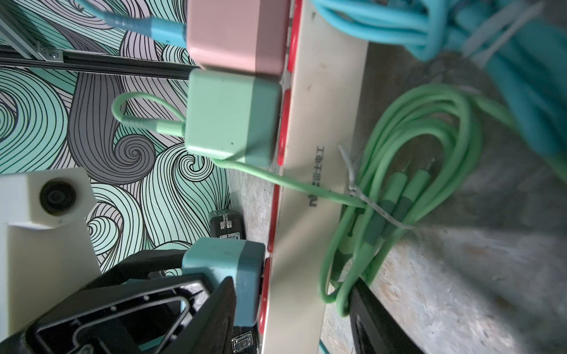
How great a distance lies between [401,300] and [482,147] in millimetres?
83

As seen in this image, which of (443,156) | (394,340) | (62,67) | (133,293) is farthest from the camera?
(62,67)

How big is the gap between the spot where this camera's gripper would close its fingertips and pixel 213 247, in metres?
0.057

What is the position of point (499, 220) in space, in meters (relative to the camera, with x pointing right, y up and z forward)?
(0.076, -0.015, 0.071)

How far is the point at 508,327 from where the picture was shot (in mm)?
72

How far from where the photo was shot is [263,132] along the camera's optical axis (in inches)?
3.81

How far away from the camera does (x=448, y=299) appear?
88 millimetres

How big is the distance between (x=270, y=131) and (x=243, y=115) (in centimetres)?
1.5

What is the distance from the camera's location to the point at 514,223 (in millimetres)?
68

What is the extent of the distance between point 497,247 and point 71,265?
0.218 meters

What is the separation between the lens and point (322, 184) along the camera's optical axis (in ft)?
0.294

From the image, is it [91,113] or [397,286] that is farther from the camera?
[91,113]

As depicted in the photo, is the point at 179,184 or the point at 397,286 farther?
the point at 179,184

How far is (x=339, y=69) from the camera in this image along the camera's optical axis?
0.080 m

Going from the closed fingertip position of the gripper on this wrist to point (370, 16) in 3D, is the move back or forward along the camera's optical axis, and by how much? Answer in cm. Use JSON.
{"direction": "back", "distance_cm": 3.1}

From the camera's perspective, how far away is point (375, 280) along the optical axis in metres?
0.124

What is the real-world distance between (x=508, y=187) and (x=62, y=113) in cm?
79.3

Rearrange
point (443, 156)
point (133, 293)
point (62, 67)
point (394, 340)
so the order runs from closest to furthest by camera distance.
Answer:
point (394, 340) → point (443, 156) → point (133, 293) → point (62, 67)

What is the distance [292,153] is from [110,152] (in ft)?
2.143

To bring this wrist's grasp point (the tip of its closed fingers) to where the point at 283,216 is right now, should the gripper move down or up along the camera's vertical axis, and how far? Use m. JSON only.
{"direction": "up", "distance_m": 0.033}

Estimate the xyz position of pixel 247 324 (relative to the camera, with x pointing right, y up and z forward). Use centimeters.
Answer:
(-2.4, -8.3, 11.8)

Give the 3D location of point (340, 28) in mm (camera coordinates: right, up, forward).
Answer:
(18, 49, 71)

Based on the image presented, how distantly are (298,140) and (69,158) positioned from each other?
68.9cm

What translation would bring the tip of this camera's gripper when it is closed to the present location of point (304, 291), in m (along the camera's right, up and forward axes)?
(0.007, -0.003, 0.003)

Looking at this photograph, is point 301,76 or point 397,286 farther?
point 397,286

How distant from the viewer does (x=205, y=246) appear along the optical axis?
125 mm

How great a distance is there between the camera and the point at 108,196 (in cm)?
51.7
